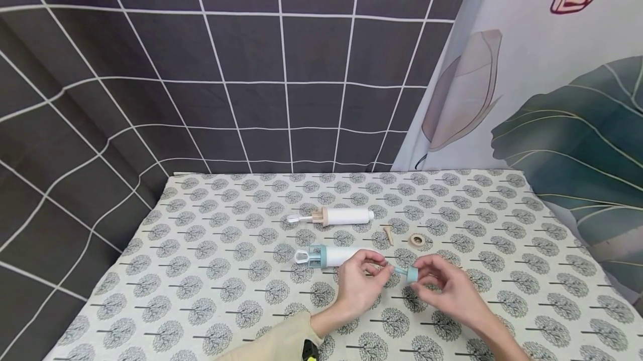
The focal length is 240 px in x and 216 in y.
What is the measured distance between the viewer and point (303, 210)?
609 millimetres

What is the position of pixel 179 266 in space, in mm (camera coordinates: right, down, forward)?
(-295, 204, 502)

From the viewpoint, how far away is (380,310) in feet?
1.437

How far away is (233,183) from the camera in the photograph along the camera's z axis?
67.7 cm

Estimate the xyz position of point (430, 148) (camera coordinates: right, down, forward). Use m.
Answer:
(0.305, -0.096, 0.643)

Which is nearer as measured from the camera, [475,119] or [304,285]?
[304,285]

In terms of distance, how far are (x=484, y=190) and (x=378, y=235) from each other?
343mm

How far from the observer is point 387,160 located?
683 mm

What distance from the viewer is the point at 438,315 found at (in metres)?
0.431

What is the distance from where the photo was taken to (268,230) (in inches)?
22.31

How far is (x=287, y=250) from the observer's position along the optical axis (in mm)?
531

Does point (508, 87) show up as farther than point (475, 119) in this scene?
No

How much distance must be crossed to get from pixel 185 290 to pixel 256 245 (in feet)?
0.529

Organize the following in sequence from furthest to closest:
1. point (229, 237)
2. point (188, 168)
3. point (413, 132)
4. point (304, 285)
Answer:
point (188, 168), point (413, 132), point (229, 237), point (304, 285)

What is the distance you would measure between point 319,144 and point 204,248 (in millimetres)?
394

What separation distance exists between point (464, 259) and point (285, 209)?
1.393 feet

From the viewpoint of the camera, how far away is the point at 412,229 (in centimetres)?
56.3

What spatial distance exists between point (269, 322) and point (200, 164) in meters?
0.489

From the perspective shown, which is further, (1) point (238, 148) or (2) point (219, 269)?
(1) point (238, 148)

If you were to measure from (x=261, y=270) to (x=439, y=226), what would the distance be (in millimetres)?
427

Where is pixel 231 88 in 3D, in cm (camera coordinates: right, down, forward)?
(-18.1, -21.4, 49.5)

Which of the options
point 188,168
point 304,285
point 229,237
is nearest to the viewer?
point 304,285

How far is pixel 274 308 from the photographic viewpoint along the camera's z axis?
446mm
